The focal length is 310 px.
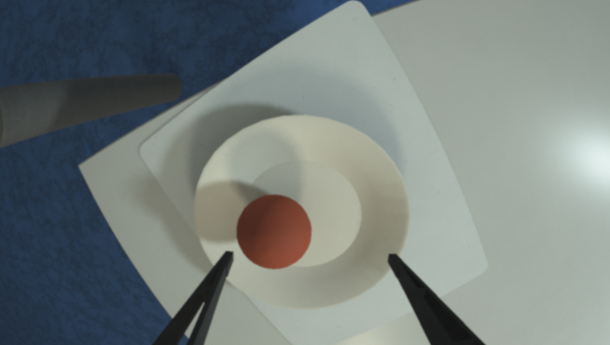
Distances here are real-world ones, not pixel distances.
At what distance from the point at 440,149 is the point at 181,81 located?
0.818 m

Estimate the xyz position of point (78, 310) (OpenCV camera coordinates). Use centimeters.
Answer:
(-123.5, 78.0, 124.9)

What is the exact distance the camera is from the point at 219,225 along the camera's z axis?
0.295 meters

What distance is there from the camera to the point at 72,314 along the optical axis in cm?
127.4

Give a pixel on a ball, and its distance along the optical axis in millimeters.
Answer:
[273,231], 235 millimeters

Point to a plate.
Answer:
(333, 198)

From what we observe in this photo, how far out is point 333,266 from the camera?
312 millimetres

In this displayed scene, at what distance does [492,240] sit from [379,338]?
0.188 meters

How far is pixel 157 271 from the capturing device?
1.117 ft

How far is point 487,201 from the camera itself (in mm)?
290

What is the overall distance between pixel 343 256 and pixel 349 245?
1.4 centimetres

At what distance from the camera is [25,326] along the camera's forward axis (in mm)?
1447

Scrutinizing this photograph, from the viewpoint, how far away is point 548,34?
0.229 metres

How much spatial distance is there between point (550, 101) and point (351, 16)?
235 mm

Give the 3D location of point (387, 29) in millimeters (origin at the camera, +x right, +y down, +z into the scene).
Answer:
(74, -126, 245)

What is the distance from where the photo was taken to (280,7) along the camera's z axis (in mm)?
781
